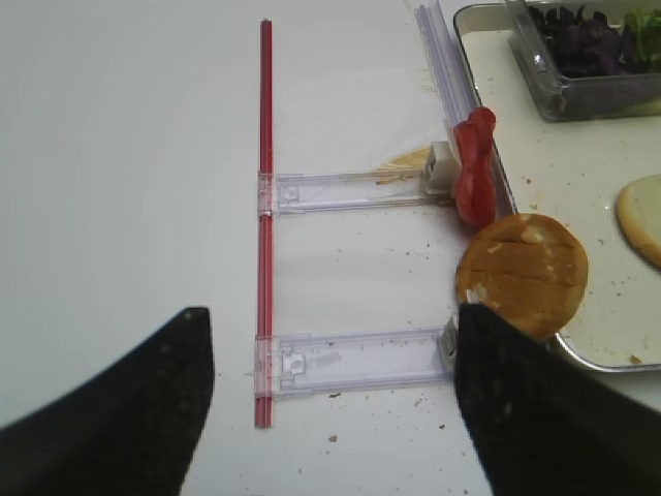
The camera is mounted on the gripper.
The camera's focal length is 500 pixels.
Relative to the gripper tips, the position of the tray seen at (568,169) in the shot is higher.
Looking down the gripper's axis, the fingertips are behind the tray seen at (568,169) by 298 mm.
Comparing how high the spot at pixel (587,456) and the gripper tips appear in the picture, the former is lower.
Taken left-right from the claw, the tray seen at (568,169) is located 195 mm right.
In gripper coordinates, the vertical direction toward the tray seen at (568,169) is down.
